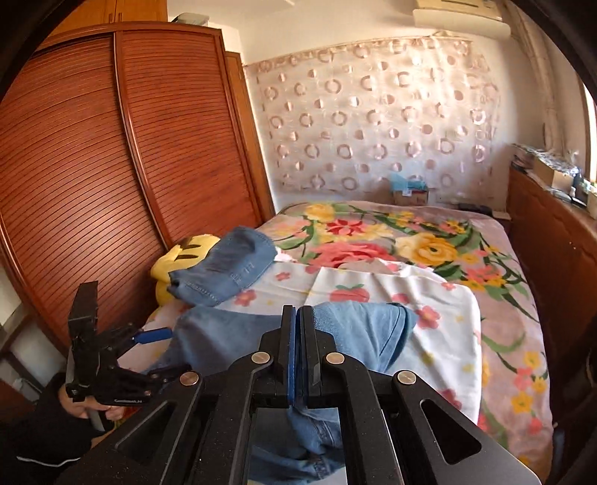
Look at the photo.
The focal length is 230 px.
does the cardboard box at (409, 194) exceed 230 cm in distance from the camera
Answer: No.
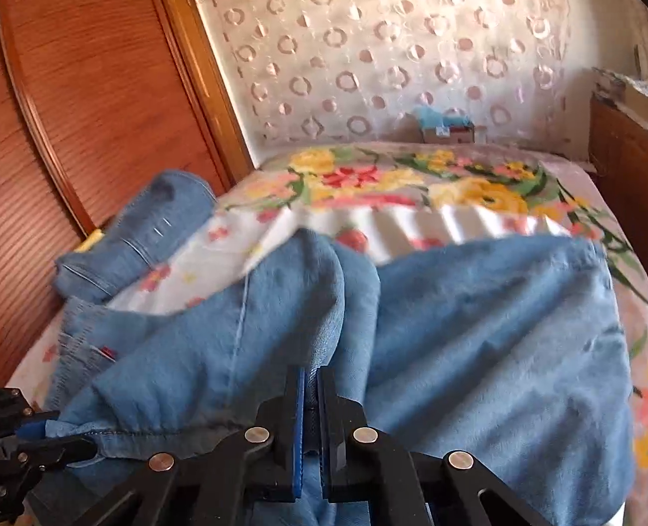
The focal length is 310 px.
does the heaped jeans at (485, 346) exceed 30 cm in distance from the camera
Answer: No.
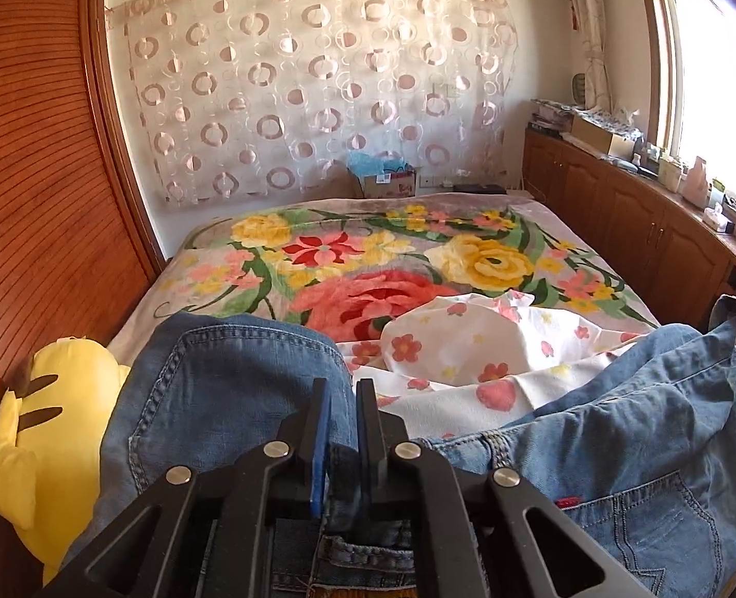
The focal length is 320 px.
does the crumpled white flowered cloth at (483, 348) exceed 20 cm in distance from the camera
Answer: Yes.
